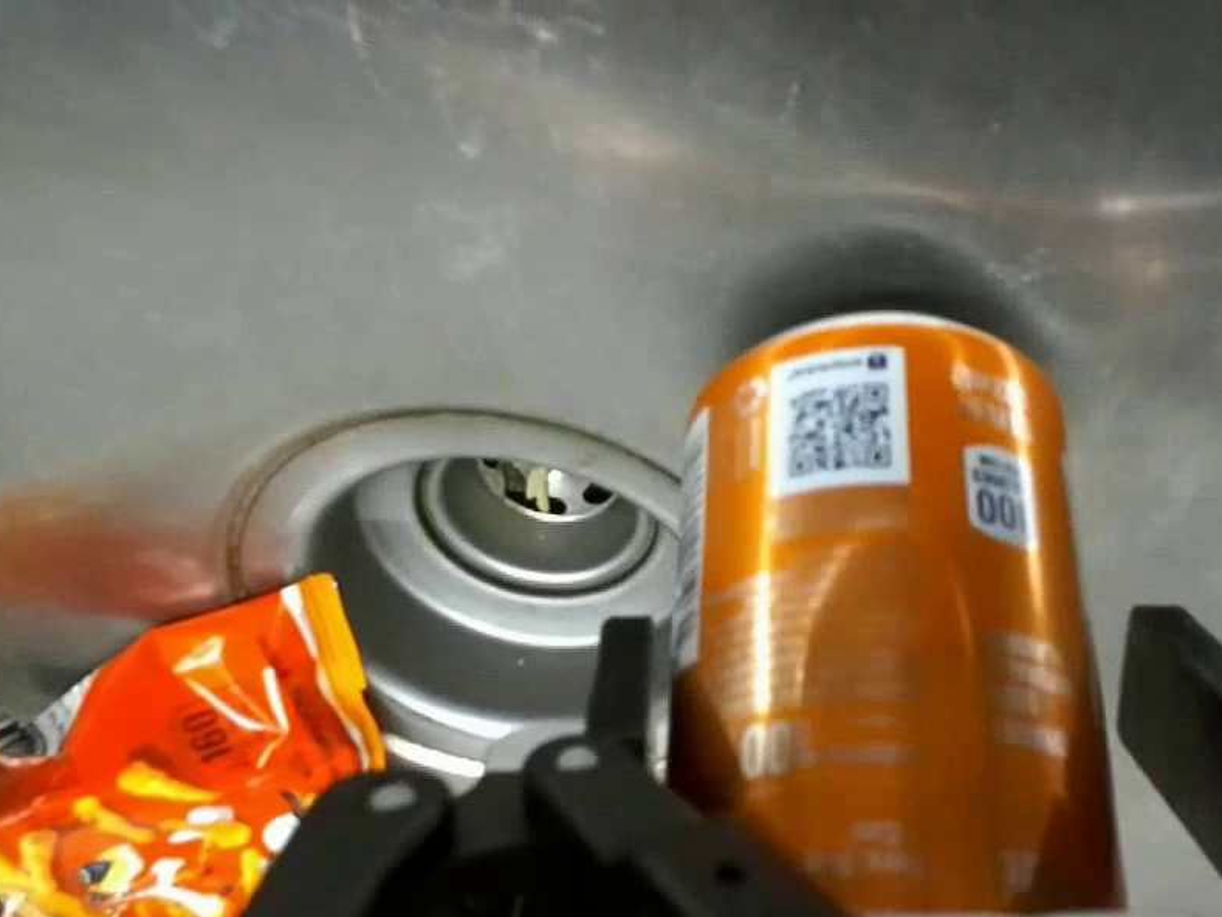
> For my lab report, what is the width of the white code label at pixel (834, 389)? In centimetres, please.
1.8 cm
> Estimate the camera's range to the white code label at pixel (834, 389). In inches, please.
5.9 in
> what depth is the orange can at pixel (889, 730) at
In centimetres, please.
13.0 cm
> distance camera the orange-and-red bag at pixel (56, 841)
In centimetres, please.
22.3 cm
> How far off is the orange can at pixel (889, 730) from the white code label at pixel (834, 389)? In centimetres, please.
4.7 cm
